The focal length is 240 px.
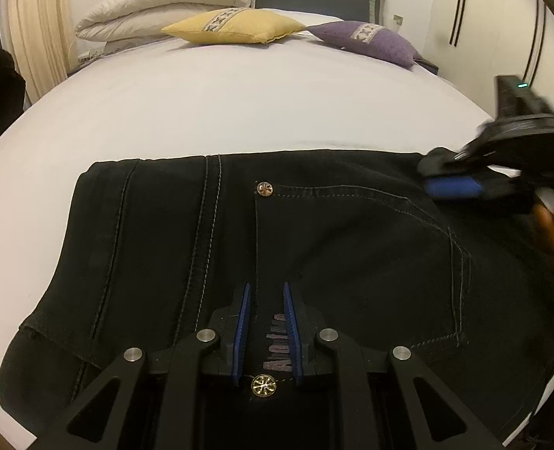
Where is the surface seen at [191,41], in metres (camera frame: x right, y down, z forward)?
(-0.317, -0.710, 0.696)

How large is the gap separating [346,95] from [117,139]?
0.396 m

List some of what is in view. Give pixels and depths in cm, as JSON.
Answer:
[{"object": "purple cushion", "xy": [370, 41], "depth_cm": 72.8}, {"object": "yellow cushion", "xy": [233, 27], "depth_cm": 62.5}, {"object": "white bed", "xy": [233, 107], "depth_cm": 33.1}]

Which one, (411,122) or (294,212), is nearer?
(294,212)

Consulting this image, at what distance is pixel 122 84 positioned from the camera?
1.491 ft

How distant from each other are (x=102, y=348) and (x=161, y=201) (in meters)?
0.100

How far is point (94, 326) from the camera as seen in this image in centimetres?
9.9

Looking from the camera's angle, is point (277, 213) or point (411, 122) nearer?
point (277, 213)

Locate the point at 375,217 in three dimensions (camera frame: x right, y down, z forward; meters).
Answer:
(0.068, -0.005, 0.159)

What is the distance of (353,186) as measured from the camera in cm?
17.3

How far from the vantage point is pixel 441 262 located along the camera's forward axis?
142 millimetres

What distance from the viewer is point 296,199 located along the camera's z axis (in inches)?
6.39

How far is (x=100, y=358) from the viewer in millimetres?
88

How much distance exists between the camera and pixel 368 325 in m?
0.119

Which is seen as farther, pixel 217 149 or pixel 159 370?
pixel 217 149

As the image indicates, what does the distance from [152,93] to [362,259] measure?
477mm

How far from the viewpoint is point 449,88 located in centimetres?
72.0

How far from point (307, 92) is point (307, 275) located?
1.226ft
